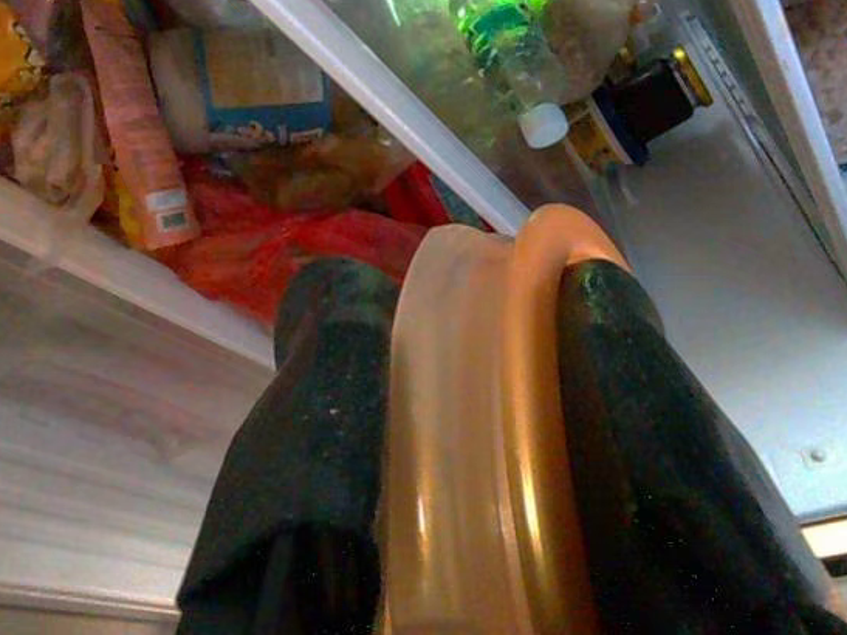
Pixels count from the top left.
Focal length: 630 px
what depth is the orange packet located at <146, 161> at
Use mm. It's roughly 361 millimetres from the lens.
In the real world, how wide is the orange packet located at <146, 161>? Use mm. I'd estimate 29 millimetres.
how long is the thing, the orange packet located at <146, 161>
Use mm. Around 144 millimetres long.
